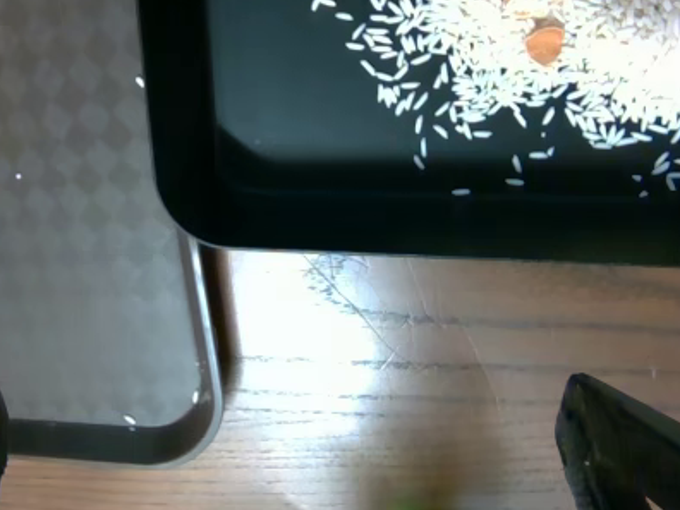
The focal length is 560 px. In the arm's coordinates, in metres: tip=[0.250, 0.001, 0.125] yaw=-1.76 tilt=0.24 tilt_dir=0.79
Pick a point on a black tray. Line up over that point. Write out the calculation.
Black tray: pixel (285, 170)
Spot straight below the gripper: (337, 224)
Gap right in the image ~ -0.023 m
Gap up in the image ~ 0.015 m
Image right, in the arm's axes = (cos(yaw), sin(yaw)) = (cos(-1.76), sin(-1.76)) = (-0.188, -0.982)
Image up, in the arm's axes = (-sin(yaw), cos(yaw)) = (0.982, -0.188)
Move = gap right * image right + gap up * image up = -0.023 * (-0.188, -0.982) + 0.015 * (0.982, -0.188) = (0.019, 0.020) m
New position = tip + move = (0.250, 0.001) + (0.019, 0.020) = (0.269, 0.021) m
Length of the move = sqrt(0.019**2 + 0.020**2) = 0.028 m
Lined up before the move (within 0.02 m)? 0.028 >= 0.02, so no
